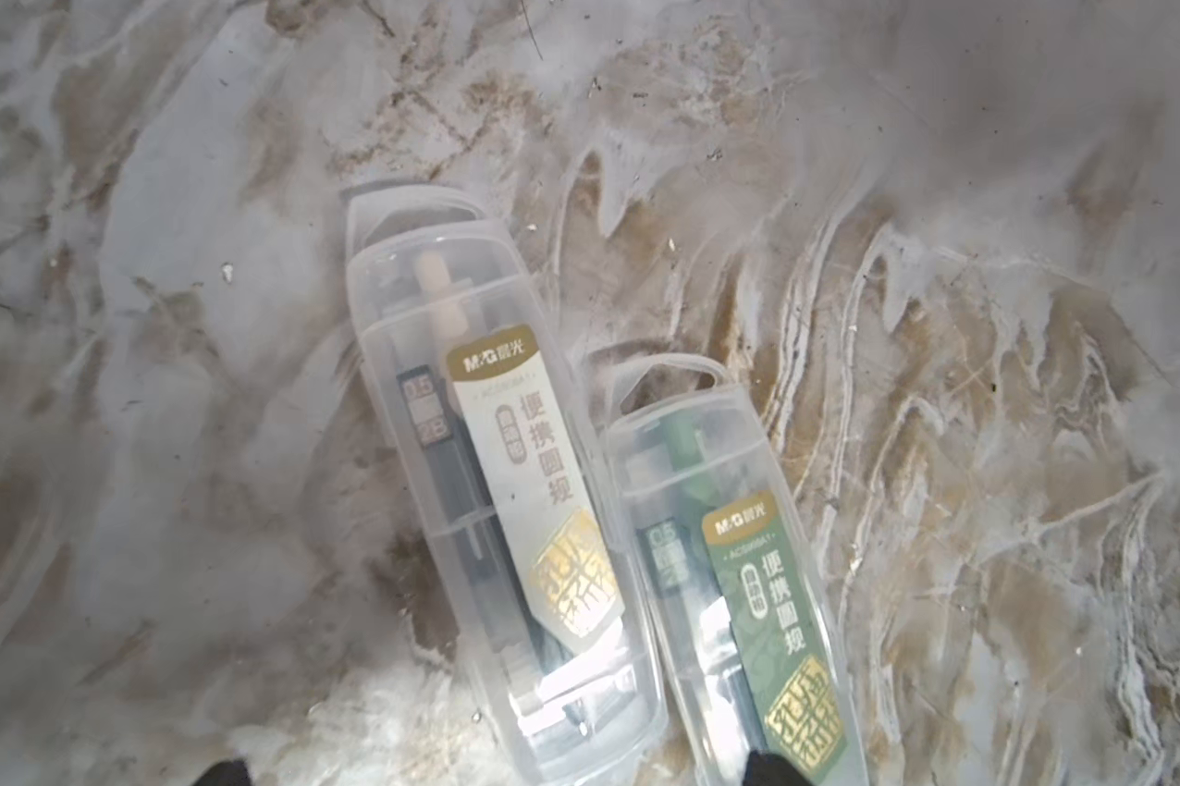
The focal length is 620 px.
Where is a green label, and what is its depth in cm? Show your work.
Location: (745, 529)
Edges: (737, 501), (820, 778)
Span in pixels = √((820 − 737)² + (778 − 501)²) = 289 px
Physical span ≈ 7.1 cm
Depth = focal length × physical span ÷ span in pixels = 620 × 7.1 ÷ 289 = 15.2 cm
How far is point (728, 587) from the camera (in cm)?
15.7
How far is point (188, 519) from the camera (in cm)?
14.5
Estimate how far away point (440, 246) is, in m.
0.148
